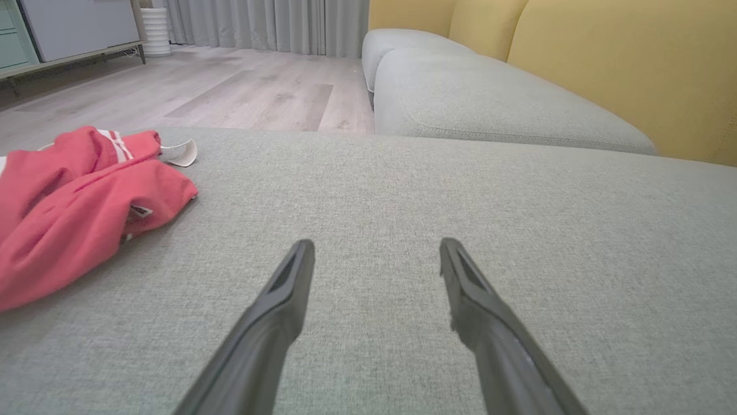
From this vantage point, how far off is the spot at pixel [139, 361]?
14.4 centimetres
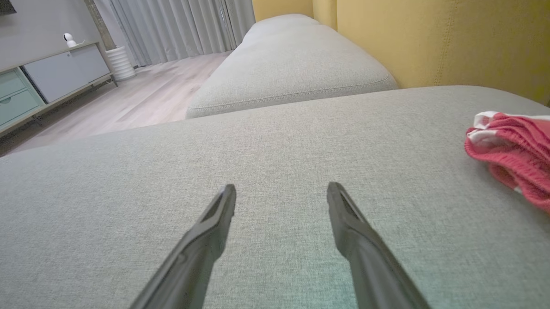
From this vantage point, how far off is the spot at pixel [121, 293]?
14.9 centimetres
